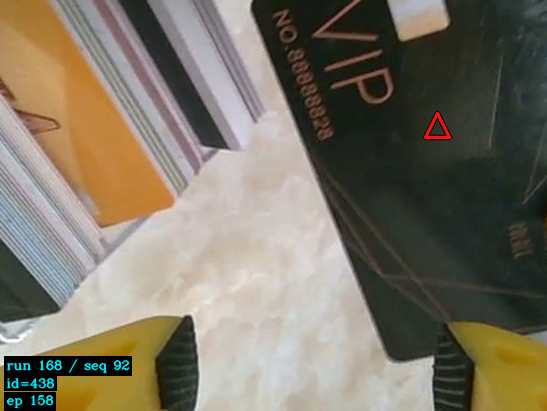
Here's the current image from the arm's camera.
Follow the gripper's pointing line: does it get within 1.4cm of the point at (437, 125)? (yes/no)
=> no
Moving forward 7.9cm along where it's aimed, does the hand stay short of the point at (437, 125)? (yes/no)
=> no
